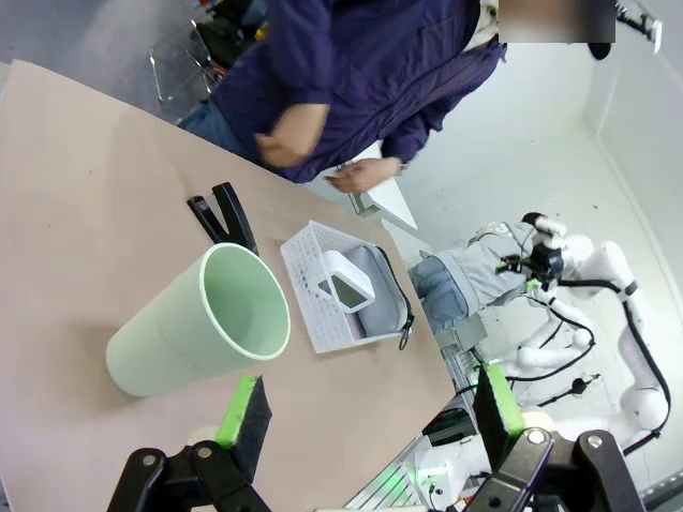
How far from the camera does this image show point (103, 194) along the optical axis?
1.228 ft

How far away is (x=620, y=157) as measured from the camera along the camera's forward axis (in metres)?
2.484

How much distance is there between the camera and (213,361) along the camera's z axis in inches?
9.69

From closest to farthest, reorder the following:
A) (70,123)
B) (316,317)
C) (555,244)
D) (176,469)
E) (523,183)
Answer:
(176,469)
(70,123)
(316,317)
(555,244)
(523,183)

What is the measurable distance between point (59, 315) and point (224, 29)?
2.500 meters

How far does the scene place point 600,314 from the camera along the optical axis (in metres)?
2.535

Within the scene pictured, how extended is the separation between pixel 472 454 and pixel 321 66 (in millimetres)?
1002

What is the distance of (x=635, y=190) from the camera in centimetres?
245.3

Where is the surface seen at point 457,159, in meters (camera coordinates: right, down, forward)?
(0.935, -0.787, 2.984)

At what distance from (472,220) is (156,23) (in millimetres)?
2911

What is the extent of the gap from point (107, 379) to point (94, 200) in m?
0.194

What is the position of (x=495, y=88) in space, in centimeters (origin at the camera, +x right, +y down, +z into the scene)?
(103.4, -112.9, 230.2)

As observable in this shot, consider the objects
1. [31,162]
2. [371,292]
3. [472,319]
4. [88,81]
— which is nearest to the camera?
[31,162]

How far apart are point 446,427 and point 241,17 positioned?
293.1 centimetres

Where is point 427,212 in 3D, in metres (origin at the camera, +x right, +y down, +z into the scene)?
(0.764, -0.388, 3.393)

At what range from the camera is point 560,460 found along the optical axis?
8.0 centimetres

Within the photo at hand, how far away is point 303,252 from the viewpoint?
2.062ft

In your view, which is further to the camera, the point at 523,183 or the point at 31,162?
the point at 523,183

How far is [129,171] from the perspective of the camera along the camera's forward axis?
0.425 m

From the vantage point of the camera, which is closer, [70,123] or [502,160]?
[70,123]

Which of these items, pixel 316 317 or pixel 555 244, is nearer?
pixel 316 317

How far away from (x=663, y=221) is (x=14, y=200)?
133.19 inches

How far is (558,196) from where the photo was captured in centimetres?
282.4
